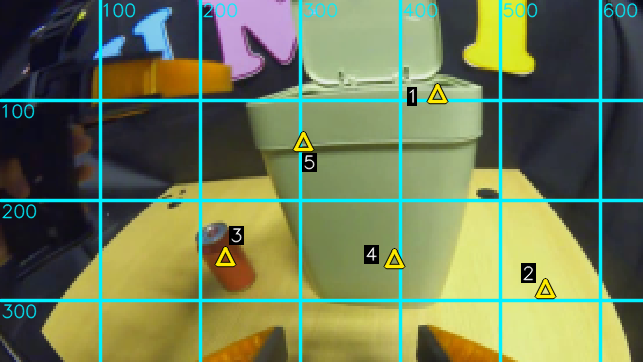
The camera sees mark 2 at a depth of 24.5 centimeters.
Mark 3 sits 34.2 centimeters from the camera.
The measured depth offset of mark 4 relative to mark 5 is 3.8 centimeters.
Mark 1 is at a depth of 16.4 centimeters.
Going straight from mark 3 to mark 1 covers 33.5 centimeters.
